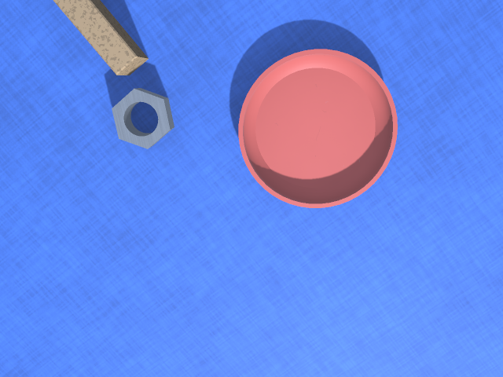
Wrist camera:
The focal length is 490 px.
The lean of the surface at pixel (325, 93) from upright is 90°.
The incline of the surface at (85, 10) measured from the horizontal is 0°.
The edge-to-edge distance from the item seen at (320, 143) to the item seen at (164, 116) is 0.04 m.
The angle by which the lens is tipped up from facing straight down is 13°.
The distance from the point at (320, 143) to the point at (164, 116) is 0.10 m.
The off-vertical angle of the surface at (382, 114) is 42°.
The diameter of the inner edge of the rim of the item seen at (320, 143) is 0.09 m.
